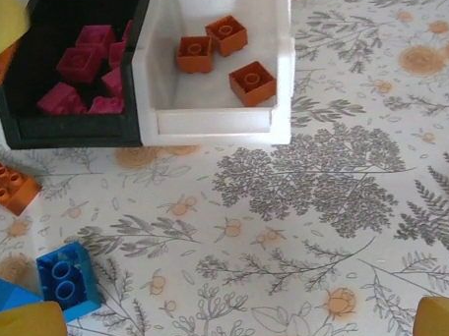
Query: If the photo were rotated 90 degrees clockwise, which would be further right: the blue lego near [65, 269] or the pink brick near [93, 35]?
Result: The pink brick
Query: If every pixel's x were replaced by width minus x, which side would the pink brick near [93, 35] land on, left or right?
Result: Right
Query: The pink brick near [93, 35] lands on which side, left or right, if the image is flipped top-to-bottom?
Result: Left
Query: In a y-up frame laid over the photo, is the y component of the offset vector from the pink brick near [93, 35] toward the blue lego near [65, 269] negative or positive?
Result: Negative
